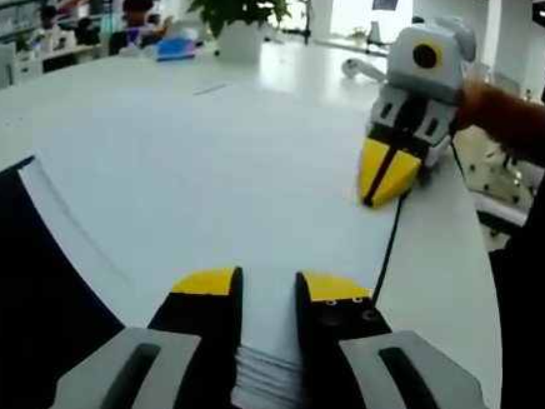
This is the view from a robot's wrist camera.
**Question:** At what distance from the camera does the spot at (335, 54) appear, in mm?
**Answer:** 1202 millimeters, roughly.

**Question:** Which one is closer to the lens, the spot at (89, 65) or the spot at (158, 36), in this image?
**Answer:** The closer one is the spot at (89, 65).

**Question:** Which lies at the greater depth: the spot at (109, 209) or the spot at (156, 171)?
**Answer:** That would be the spot at (156, 171).

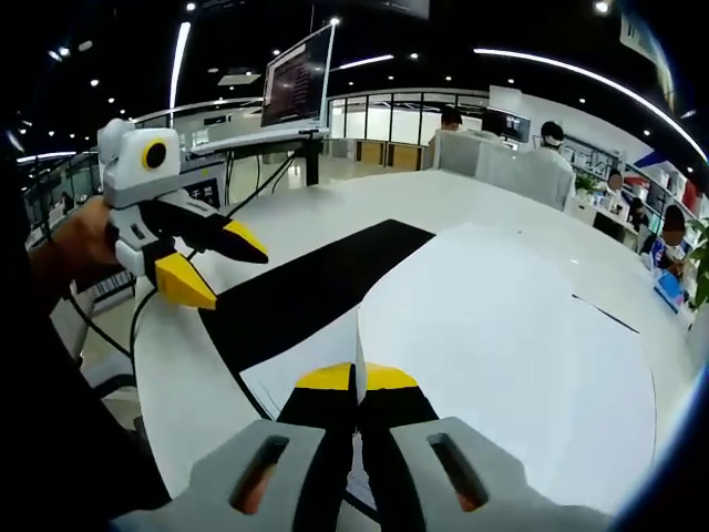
**Question:** At what distance from the camera does the spot at (521, 337) appear, in mm?
**Answer:** 163 millimeters, roughly.

**Question:** Which one is closer to the lens, the spot at (447, 159) or the spot at (288, 376), in this image?
**Answer:** The closer one is the spot at (288, 376).

**Question:** Which lies at the greater depth: the spot at (160, 328) or the spot at (396, 112)?
**Answer:** That would be the spot at (396, 112).

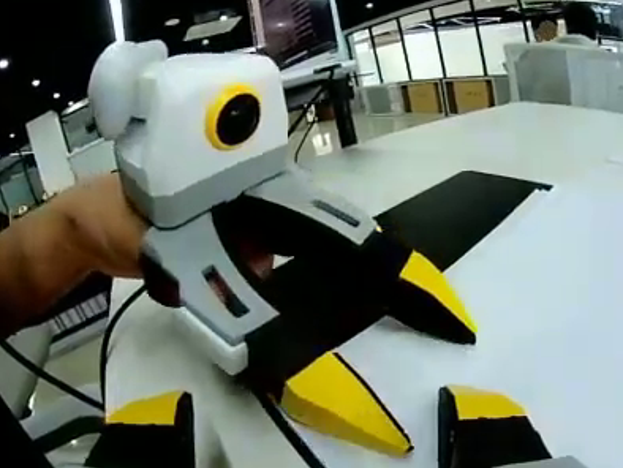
**Question:** At what distance from the camera does the spot at (448, 29) appear, in mm?
**Answer:** 4644 millimeters, roughly.

**Question:** Which one is closer to the lens, the spot at (546, 320) or the spot at (467, 288), in this image?
**Answer:** The closer one is the spot at (546, 320).

**Question:** Which lies at the greater depth: the spot at (479, 411) or the spot at (43, 230)?
**Answer:** That would be the spot at (43, 230).

